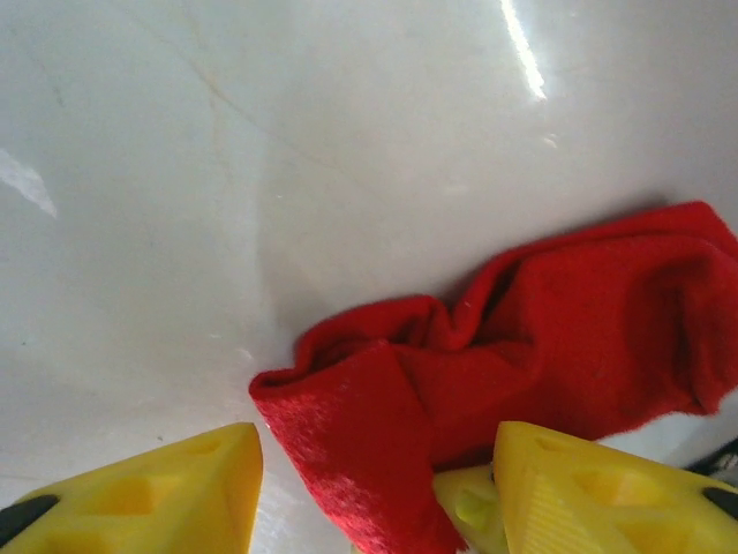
displacement to the red sock at (542, 335), fingertip origin, gripper axes
(in cm) -> 4.0 centimeters right, 1.1 centimeters up and 2.4 centimeters forward
